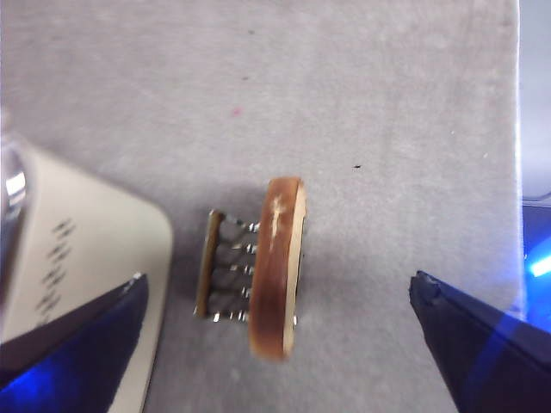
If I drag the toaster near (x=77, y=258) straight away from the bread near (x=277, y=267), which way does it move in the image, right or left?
Left
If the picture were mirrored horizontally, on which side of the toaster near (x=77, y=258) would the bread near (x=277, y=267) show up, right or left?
Left
